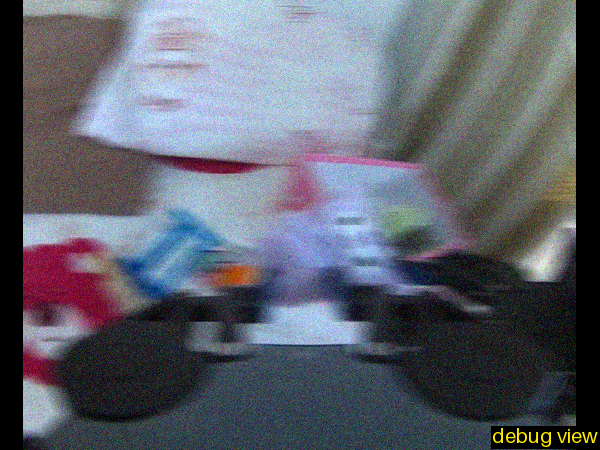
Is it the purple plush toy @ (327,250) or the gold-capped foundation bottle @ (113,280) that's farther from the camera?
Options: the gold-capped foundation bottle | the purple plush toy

the gold-capped foundation bottle

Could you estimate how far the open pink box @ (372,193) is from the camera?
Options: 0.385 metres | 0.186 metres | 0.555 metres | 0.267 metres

0.555 metres

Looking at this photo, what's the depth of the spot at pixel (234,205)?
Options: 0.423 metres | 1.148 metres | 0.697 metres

0.423 metres

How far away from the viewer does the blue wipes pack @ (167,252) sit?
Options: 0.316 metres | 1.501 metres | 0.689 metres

0.316 metres

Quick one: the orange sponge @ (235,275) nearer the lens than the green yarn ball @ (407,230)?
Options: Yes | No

Yes

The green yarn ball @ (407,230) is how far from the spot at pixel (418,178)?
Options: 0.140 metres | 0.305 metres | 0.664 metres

0.140 metres

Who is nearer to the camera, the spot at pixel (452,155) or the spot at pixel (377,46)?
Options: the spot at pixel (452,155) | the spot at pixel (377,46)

the spot at pixel (377,46)

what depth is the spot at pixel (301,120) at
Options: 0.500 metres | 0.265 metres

0.500 metres

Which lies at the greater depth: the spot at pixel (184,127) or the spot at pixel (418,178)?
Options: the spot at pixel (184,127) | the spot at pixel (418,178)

the spot at pixel (418,178)

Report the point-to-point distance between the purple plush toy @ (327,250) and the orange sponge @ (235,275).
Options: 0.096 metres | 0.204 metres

0.204 metres

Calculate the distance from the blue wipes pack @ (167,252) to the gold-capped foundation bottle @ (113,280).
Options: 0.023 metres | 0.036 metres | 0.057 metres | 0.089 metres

0.089 metres

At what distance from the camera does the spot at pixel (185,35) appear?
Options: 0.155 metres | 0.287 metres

0.287 metres

